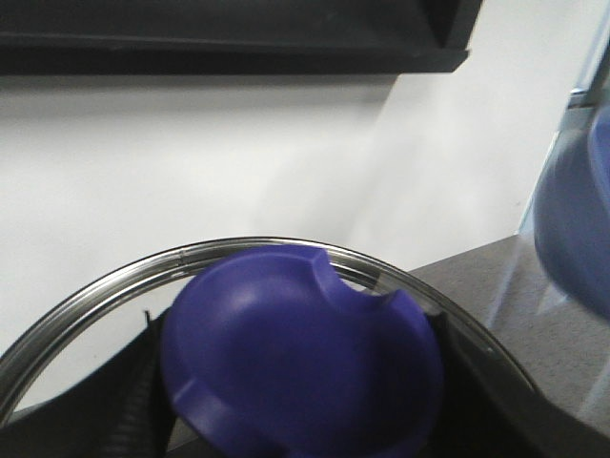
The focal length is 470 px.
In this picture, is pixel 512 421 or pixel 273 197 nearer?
pixel 512 421

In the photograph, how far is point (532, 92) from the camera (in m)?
0.66

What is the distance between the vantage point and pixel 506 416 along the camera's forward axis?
0.07 meters

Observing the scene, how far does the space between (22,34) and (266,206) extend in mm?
272

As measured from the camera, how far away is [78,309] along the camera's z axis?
0.512 feet

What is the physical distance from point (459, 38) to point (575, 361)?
0.40 m

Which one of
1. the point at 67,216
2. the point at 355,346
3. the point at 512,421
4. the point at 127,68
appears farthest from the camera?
the point at 67,216

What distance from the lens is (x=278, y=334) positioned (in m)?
0.10

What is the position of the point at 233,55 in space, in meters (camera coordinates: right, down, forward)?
(-0.047, -0.101, 0.309)

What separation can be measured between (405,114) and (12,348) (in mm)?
465

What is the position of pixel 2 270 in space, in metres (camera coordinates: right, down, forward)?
(-0.226, 0.045, 0.353)

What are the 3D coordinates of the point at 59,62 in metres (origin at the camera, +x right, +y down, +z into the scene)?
(-0.132, -0.079, 0.255)

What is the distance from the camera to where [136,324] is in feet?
1.47

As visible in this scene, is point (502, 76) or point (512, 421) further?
point (502, 76)

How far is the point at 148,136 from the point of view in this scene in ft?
1.22

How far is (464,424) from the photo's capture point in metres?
0.08

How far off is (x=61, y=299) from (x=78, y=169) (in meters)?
0.12

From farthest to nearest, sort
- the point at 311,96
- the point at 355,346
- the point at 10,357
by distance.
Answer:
the point at 311,96 > the point at 10,357 > the point at 355,346

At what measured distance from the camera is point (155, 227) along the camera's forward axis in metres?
0.41

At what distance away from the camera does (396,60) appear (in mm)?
398

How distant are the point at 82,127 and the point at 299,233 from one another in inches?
9.97

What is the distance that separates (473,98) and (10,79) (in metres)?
0.50

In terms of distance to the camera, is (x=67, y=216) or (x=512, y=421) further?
(x=67, y=216)
